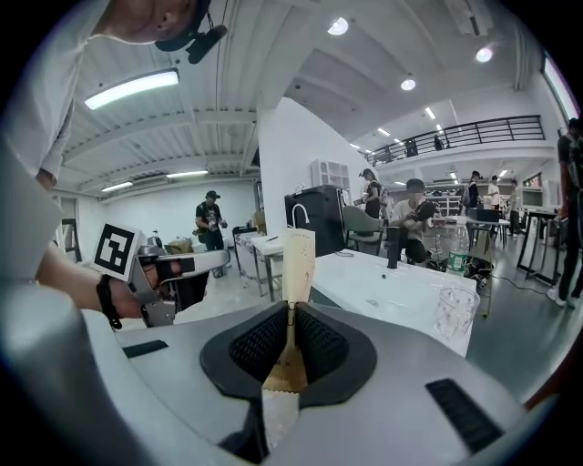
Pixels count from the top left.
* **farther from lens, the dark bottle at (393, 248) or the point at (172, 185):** The point at (172, 185)
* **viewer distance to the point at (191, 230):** 4.0 metres
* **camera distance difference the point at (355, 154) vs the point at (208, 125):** 1.6 metres
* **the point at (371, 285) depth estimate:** 0.4 metres
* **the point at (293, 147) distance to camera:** 2.6 metres
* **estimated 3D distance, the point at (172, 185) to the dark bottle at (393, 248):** 5.4 metres
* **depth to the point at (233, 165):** 3.8 metres
